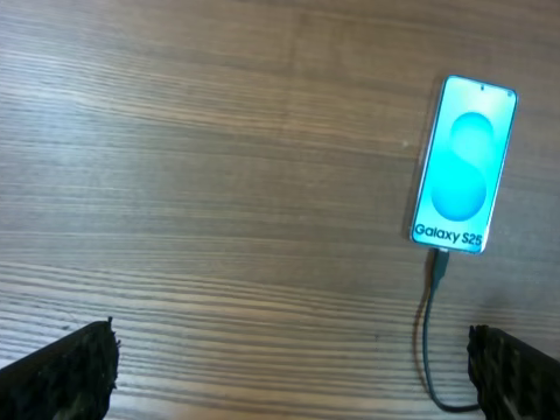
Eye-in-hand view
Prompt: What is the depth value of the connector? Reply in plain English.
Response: Depth: 32.9 centimeters.

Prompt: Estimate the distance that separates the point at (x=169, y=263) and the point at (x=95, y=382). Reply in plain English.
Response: Looks like 22.7 centimeters.

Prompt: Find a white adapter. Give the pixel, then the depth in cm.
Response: I can't spot any white adapter.

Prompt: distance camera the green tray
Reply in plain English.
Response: I can't see the green tray here.

